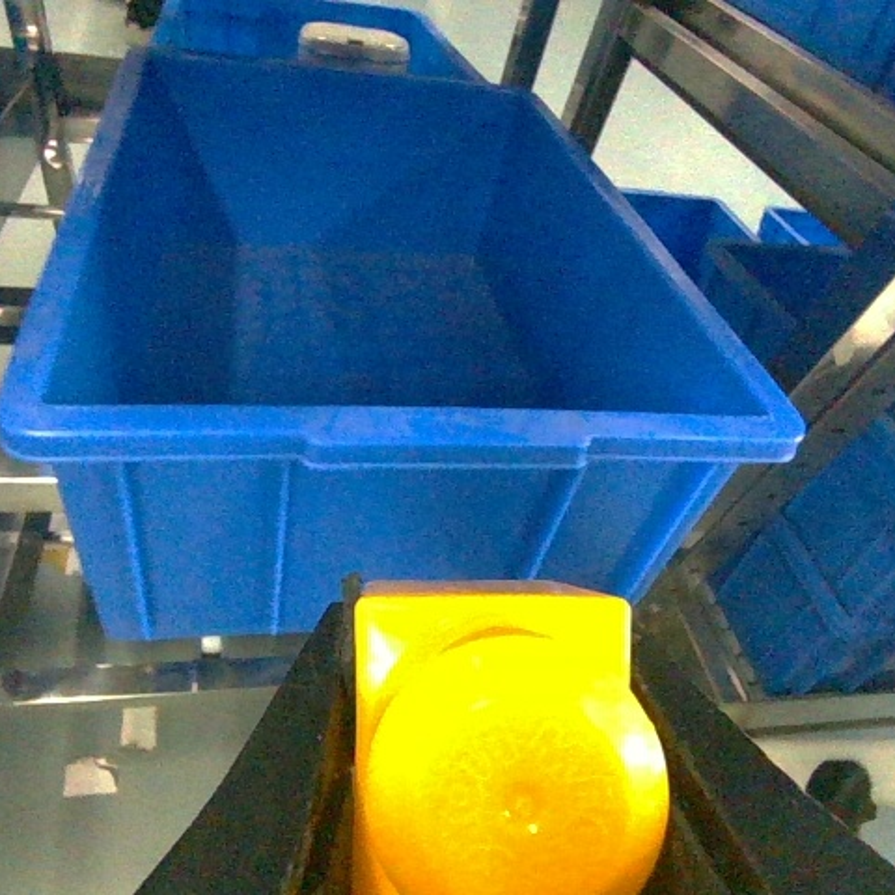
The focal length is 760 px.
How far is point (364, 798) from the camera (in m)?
0.061
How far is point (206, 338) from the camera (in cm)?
62.8
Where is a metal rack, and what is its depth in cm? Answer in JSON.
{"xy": [853, 157], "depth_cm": 56.7}
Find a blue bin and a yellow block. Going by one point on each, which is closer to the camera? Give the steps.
Blue bin: pixel (355, 325), depth ≈ 68.3 cm
Yellow block: pixel (511, 774), depth ≈ 6.5 cm
Depths: 6.5 < 68.3
Answer: yellow block
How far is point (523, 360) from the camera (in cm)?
68.4
